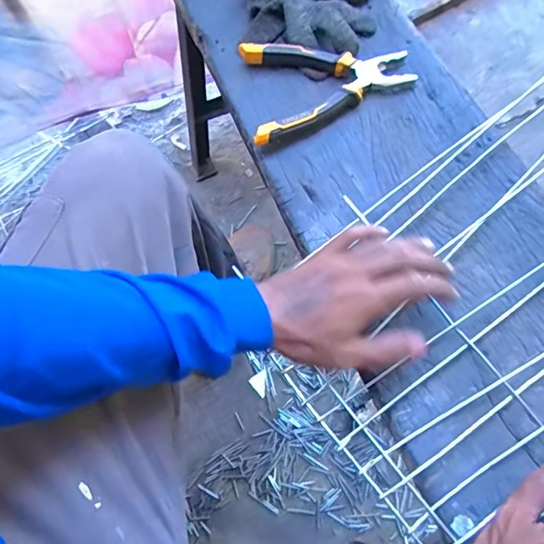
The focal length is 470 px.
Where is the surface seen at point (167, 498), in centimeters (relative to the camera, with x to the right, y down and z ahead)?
(-8.0, 17.5, 36.3)

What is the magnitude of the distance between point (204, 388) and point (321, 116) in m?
0.509

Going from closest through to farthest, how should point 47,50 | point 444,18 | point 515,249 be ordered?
point 515,249 < point 47,50 < point 444,18

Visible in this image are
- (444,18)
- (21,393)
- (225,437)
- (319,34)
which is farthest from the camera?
(444,18)

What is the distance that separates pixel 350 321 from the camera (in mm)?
360

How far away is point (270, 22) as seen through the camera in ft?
1.776

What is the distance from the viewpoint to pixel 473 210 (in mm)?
478

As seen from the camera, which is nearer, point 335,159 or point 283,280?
point 283,280

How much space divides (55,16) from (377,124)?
26.92 inches

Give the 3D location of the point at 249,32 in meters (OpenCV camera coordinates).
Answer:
(-0.027, -0.279, 0.548)

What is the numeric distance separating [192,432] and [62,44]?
750 mm

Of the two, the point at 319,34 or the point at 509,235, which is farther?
the point at 319,34

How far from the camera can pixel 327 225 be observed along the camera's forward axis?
470 millimetres

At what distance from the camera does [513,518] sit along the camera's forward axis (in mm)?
341

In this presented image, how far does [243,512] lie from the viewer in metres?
0.742

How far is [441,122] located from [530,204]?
128 mm

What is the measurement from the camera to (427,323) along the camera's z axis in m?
0.430

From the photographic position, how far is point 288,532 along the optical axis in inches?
28.88

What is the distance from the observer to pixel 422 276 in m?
0.370

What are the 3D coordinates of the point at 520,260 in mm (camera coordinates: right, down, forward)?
(240, -11, 455)

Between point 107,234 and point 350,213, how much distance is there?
0.756ft

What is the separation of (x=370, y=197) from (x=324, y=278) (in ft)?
0.486

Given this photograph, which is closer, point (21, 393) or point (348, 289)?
point (21, 393)
